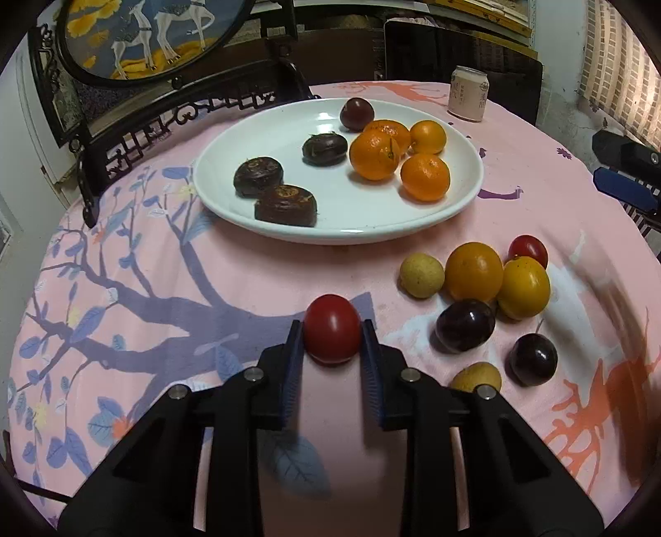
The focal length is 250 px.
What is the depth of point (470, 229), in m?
0.173
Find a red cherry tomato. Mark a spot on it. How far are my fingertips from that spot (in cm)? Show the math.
Where the fingertips would meet: at (330, 327), depth ≈ 13.1 cm
Red cherry tomato: at (331, 328), depth ≈ 10.8 cm
Forward = object depth - fingertip depth = 10.8 - 13.1 = -2.3 cm
Right of the fingertips ≈ 0.1 cm
Down from the fingertips ≈ -0.6 cm
Total distance = sqrt(forward^2 + right^2 + down^2) = sqrt((-2.3)^2 + 0.1^2 + (-0.6)^2) = 2.4 cm
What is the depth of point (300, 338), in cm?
11.2
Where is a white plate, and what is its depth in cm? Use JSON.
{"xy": [263, 124], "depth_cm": 26.2}
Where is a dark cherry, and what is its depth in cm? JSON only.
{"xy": [356, 114], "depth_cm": 24.8}
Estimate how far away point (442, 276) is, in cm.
12.7
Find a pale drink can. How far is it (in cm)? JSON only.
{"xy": [467, 93], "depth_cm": 29.1}
